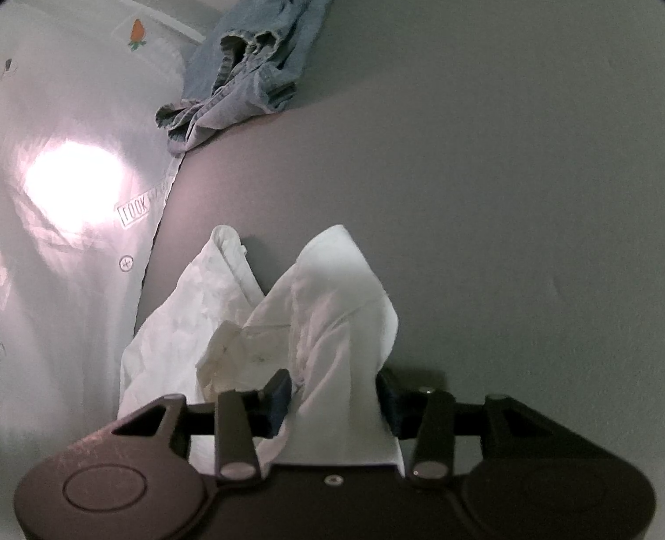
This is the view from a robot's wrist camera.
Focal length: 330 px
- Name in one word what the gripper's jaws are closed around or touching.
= Cloth
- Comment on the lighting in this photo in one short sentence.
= The light is rather dim overall, with a bright glare spot on the shiny sheet at the left.
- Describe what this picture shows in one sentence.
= A dark two-jawed gripper is at a piece of white fabric on a grey surface, with a crumpled piece of blue denim near the top and a shiny whitish plastic sheet or bag with printed markings on the left.
- Estimate the distance that separates the grey desk at (x=506, y=188) and the spot at pixel (x=481, y=80). (in inches)
= 3.3
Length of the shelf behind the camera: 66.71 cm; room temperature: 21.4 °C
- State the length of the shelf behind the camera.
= 66.71 cm
